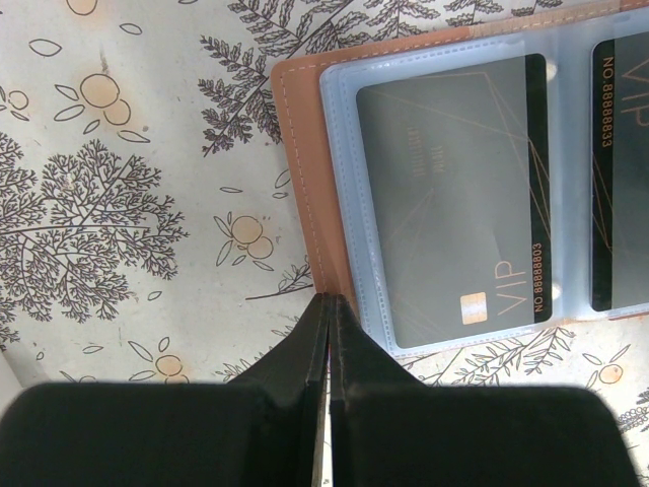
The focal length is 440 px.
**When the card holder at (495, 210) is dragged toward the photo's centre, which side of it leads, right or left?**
left

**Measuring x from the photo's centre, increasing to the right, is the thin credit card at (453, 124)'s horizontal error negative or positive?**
positive

